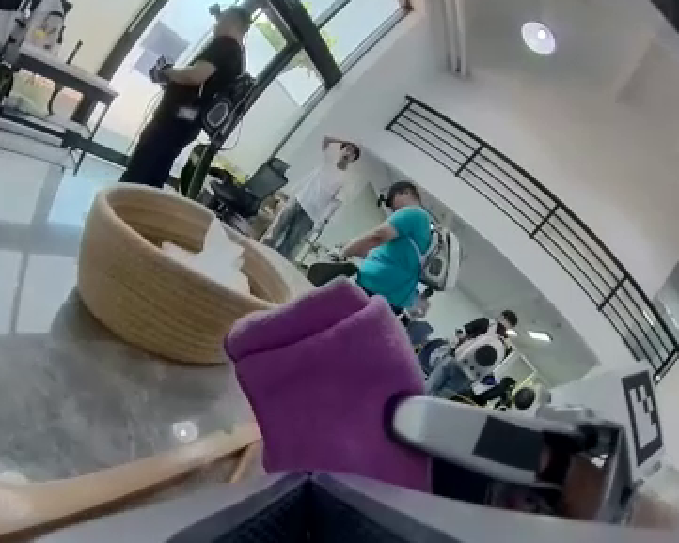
> Could you check which is nearer to the camera, the point at (533, 438) or the point at (358, 98)? Reply in plain English.
It looks like the point at (533, 438) is nearer.
> Could you check which is nearer to the camera, the point at (307, 138) or the point at (64, 416)? Reply in plain English.
It looks like the point at (64, 416) is nearer.
> Could you check which is nearer to the camera, the point at (463, 207) or the point at (78, 478)? Reply in plain English.
It looks like the point at (78, 478) is nearer.
> How far from the camera would you say the point at (362, 185) is? Roughly is fine. Reply in plain English.
Close to 5.8 metres.
> What's the straight distance from the point at (463, 207) over to the point at (533, 438)? Roughly is fine. Reply in plain English.
4.8 metres or so.
